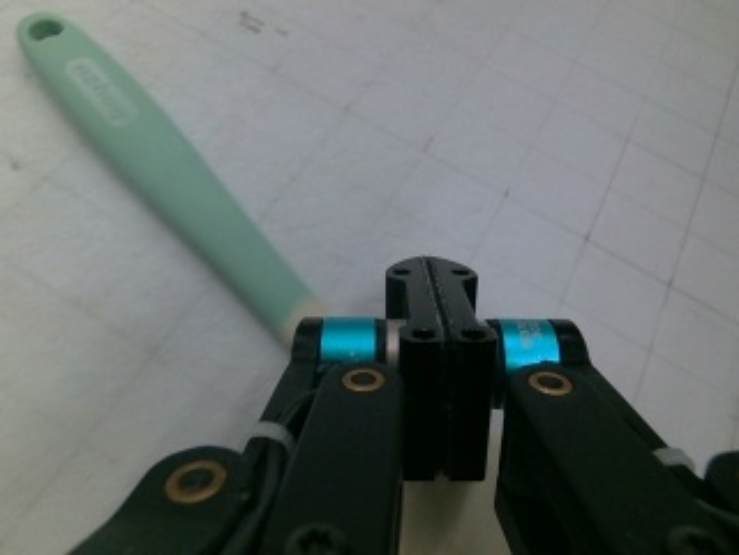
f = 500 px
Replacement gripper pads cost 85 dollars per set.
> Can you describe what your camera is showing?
My closed black gripper with blue metallic parts is in the foreground, and a light green handle with a hole at its end lies on a pale surface behind it.
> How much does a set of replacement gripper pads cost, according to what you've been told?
85 dollars
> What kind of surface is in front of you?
A pale surface with faint grid lines
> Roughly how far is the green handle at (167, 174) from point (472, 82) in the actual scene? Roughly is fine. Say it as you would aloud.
nine centimetres
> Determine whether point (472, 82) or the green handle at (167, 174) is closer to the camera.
the green handle at (167, 174)
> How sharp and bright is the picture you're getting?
Rather dim and slightly blurry
